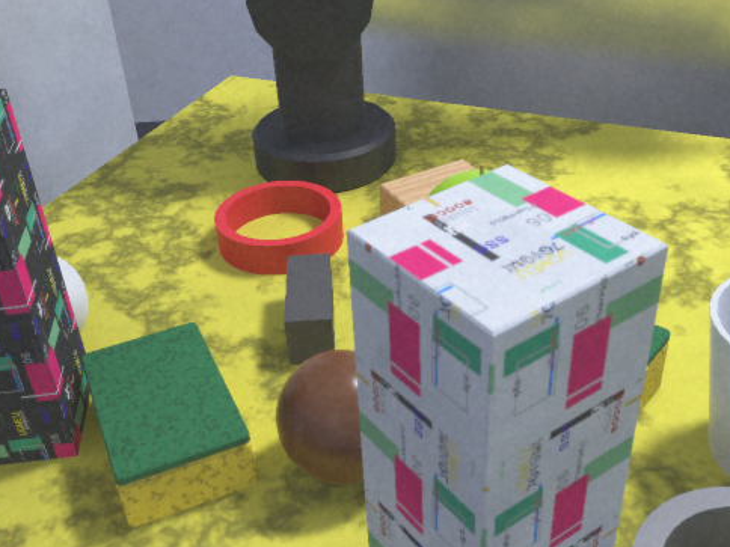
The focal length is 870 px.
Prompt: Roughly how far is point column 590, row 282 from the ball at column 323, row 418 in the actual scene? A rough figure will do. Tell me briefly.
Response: Around 0.19 m.

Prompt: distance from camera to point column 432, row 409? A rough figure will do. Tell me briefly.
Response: Approximately 0.27 m.

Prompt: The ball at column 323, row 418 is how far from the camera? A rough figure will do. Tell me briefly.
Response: 0.40 m from the camera.

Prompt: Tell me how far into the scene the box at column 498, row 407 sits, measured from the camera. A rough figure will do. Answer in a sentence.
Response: I'd estimate 0.24 m.

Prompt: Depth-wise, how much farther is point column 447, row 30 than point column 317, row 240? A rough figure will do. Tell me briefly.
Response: 0.32 m.

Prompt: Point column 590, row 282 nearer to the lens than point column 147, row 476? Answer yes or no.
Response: Yes.

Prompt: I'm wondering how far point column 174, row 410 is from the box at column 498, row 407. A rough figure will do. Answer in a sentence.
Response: It comes to 0.24 m.

